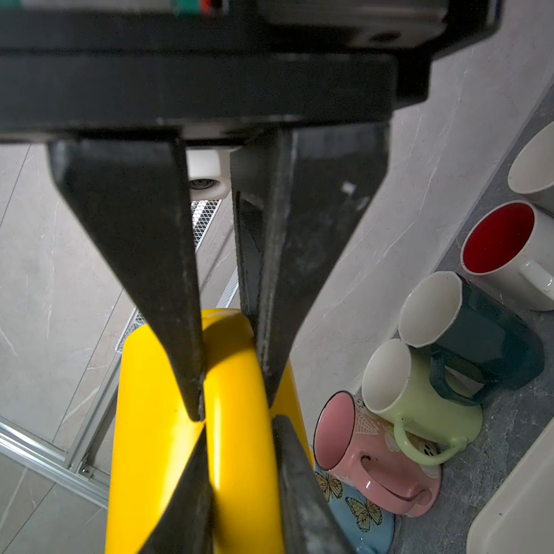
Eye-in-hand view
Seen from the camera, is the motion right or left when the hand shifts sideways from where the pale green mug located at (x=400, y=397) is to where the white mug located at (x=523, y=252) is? right
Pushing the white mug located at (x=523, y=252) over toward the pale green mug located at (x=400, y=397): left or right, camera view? left
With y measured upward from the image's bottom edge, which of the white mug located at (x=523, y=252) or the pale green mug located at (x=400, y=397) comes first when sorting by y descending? the white mug
